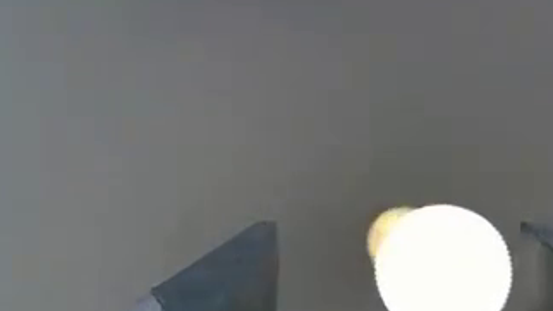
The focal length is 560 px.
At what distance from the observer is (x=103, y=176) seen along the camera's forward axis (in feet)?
0.58

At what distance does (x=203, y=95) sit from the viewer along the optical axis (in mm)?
178

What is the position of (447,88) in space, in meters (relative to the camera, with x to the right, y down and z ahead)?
(0.055, -0.021, 0.172)

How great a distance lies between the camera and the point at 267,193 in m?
0.17

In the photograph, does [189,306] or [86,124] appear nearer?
[189,306]

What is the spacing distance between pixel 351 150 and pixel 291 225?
0.098 feet

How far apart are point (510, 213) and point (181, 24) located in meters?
0.12

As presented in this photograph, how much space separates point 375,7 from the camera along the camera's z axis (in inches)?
6.94

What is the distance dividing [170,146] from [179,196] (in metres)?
0.02

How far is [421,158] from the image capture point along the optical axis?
0.561 feet

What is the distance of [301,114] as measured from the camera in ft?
0.57

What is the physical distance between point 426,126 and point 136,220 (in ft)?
0.31

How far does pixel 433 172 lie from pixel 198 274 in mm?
107

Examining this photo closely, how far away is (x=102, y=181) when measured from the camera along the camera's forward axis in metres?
0.18

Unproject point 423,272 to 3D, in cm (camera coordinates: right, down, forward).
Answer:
(3.0, 2.4, 11.0)

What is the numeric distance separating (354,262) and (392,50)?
0.07 m

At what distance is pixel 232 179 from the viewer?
0.17 metres

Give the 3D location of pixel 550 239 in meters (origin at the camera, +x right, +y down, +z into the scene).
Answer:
(0.046, 0.014, 0.089)

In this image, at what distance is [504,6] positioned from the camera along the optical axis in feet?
0.57

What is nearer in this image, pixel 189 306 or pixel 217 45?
pixel 189 306
